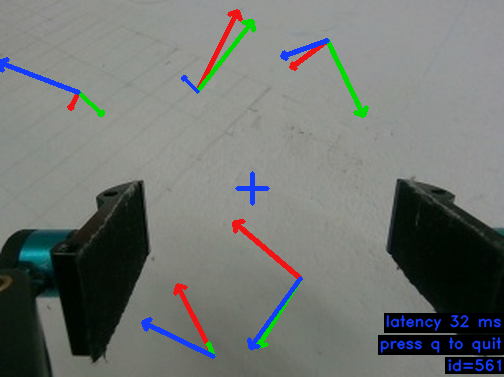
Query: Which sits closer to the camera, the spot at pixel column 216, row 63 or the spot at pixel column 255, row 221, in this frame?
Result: The spot at pixel column 255, row 221
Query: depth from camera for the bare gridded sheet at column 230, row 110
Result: 20.2 centimetres
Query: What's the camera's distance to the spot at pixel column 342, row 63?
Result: 23.1 centimetres
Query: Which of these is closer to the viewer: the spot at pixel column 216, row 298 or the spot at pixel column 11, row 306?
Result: The spot at pixel column 11, row 306
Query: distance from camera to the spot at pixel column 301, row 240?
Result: 15.2 centimetres
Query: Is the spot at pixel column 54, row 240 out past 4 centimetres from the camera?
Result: Yes
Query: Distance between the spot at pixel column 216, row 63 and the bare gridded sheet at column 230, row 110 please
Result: 4.9 centimetres
